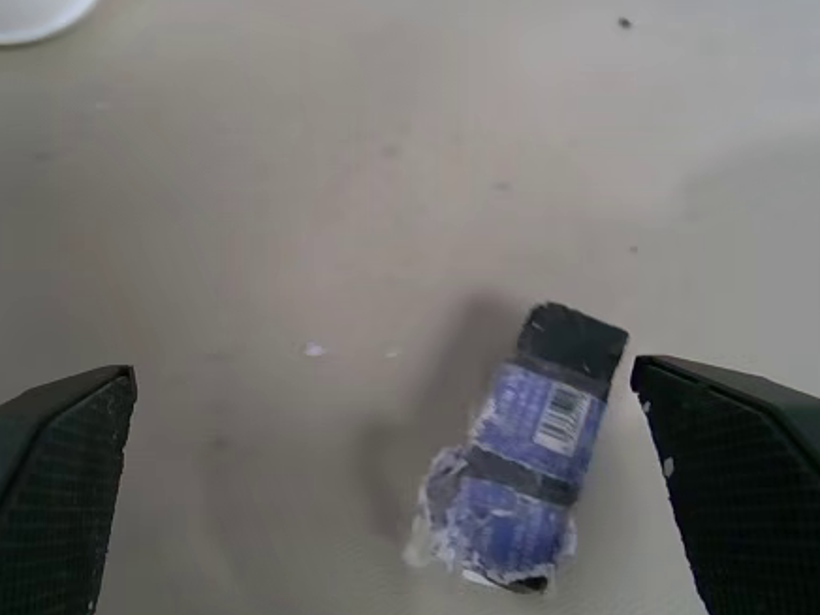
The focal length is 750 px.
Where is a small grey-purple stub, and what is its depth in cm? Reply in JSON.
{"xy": [523, 469], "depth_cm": 10.0}
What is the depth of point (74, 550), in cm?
7.8
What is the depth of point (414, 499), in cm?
11.1
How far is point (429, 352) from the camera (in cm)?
12.1
